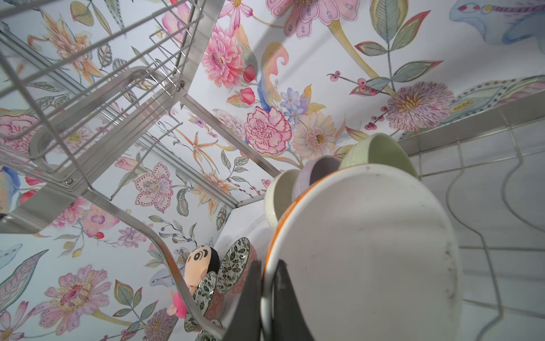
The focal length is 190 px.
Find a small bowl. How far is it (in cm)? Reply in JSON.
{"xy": [277, 200], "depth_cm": 29.1}
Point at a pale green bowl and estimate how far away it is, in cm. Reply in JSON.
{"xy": [381, 146], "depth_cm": 21.1}
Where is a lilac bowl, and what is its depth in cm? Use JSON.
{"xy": [309, 174], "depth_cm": 24.1}
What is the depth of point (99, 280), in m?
0.577
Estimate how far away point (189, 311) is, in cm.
24.9
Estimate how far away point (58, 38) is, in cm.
54.0
